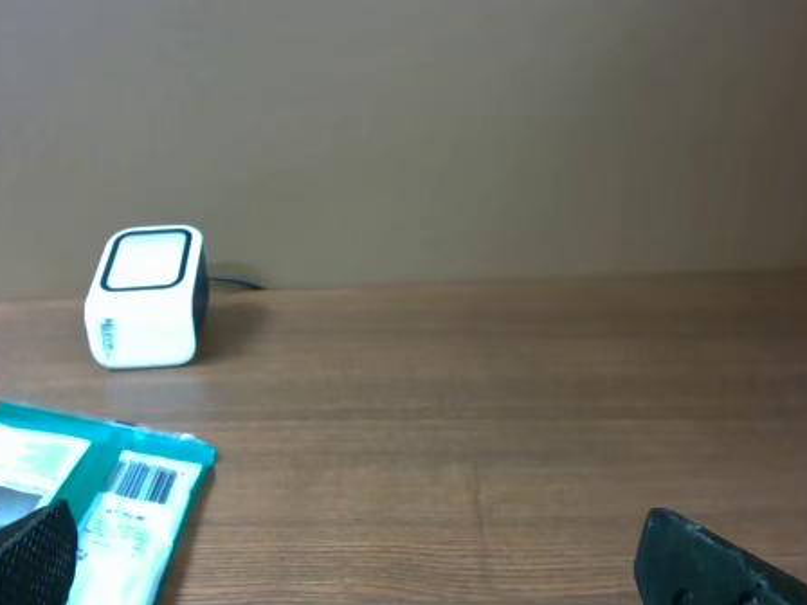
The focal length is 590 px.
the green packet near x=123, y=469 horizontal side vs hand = left
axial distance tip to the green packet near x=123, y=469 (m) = 0.204
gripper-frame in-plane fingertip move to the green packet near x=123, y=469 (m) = left 0.139; down 0.151
